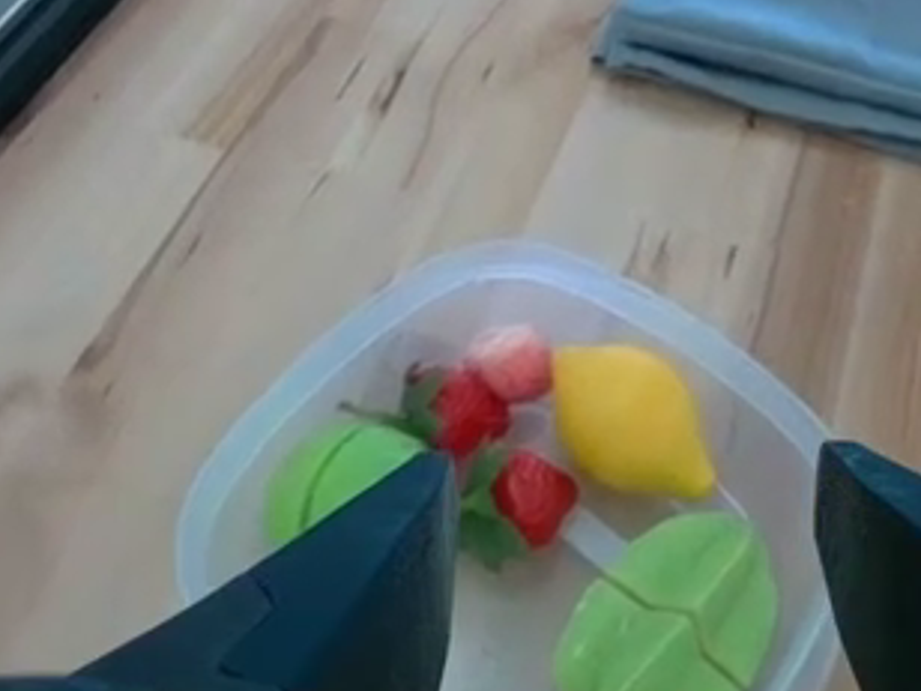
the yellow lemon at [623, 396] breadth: 4.3 cm.
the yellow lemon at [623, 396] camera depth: 29.4 cm.
